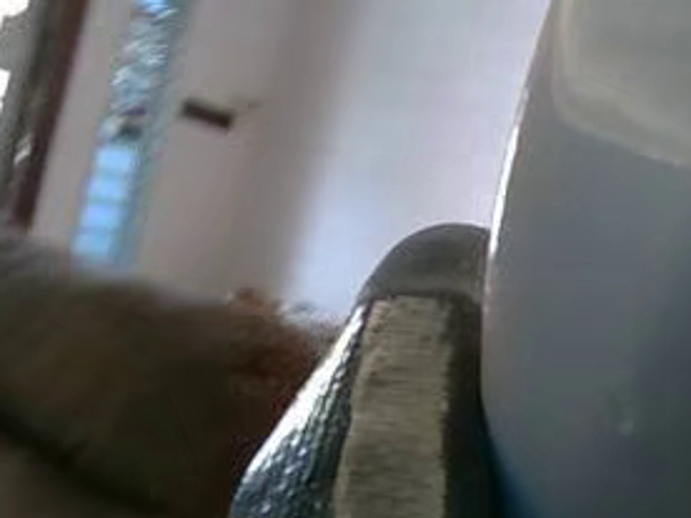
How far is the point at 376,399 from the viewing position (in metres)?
0.059

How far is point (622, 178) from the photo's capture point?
2.29 inches

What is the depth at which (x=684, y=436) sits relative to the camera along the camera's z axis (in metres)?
0.057

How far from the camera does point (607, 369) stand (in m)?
0.057

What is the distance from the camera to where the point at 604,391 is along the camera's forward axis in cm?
5.8

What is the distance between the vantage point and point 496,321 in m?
0.062

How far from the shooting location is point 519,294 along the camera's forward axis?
6.1 cm

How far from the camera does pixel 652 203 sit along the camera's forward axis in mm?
57
